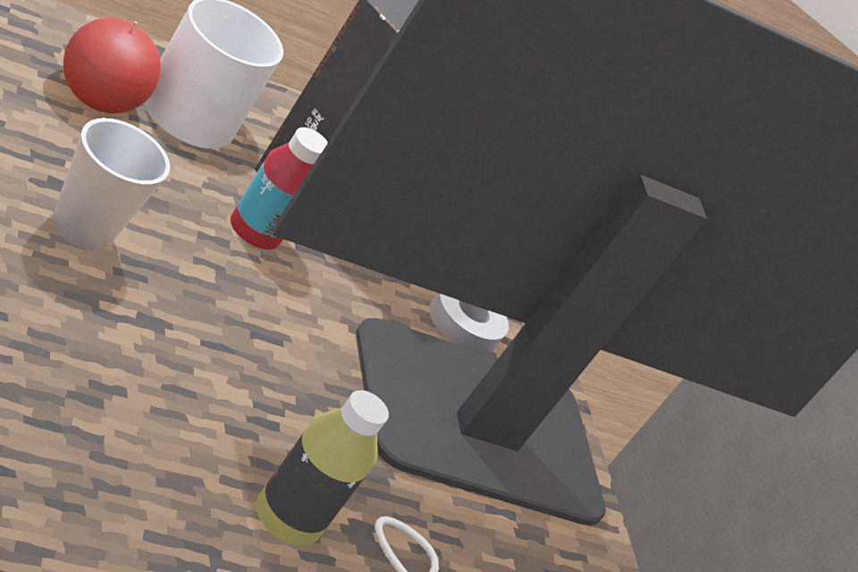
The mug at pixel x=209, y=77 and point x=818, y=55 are 0.53 m apart.
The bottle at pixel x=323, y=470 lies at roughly 1.25 m from the camera.
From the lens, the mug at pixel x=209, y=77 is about 1.55 m away.
